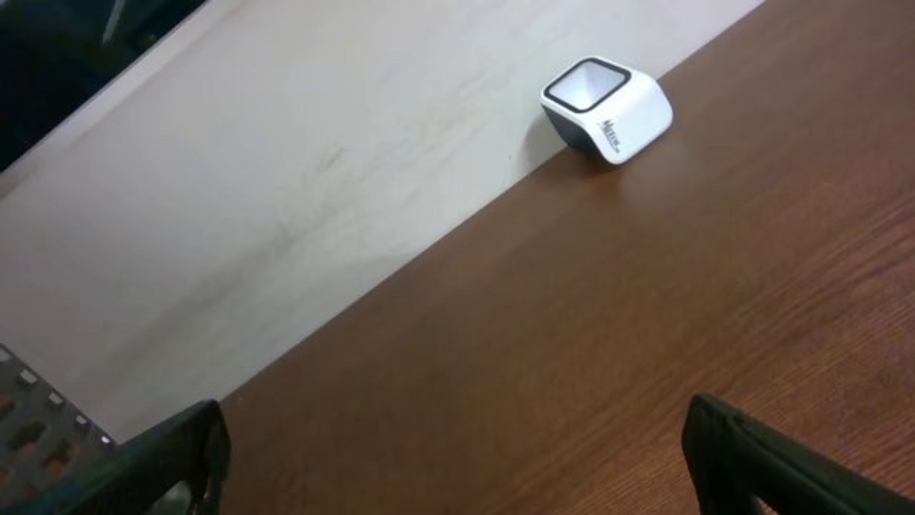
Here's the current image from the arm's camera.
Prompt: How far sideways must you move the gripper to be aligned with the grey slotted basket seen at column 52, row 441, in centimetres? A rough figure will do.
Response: left 26 cm

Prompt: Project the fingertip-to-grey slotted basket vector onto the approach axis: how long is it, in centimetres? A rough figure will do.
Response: 14 cm

